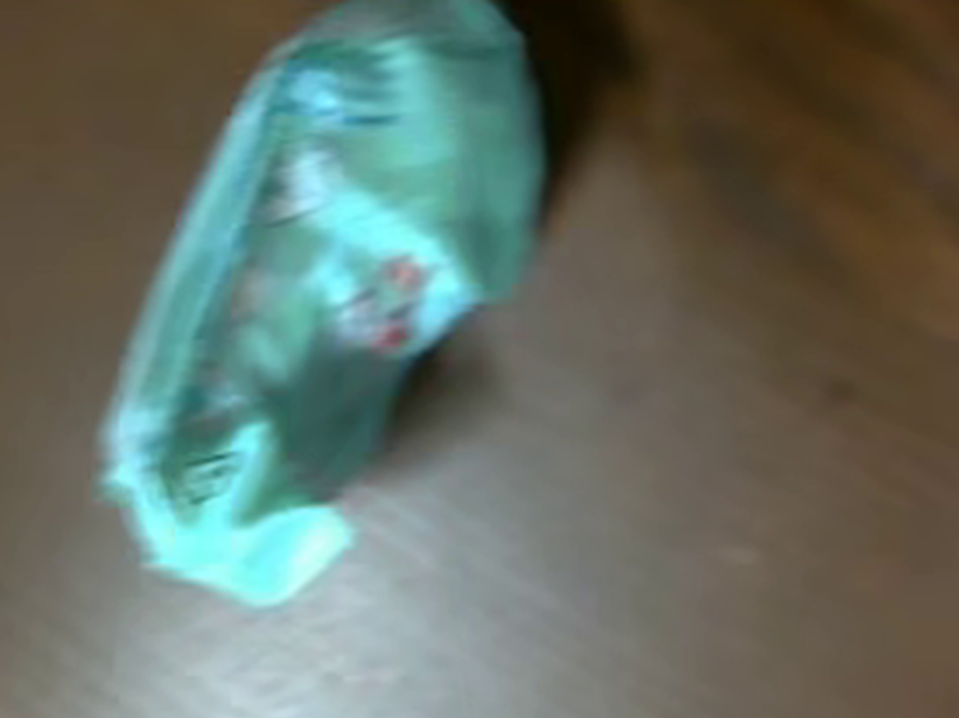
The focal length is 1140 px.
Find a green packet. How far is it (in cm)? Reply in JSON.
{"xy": [365, 201], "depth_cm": 16.3}
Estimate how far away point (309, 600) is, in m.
0.24
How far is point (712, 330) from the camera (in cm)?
20.6
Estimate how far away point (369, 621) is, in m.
0.23
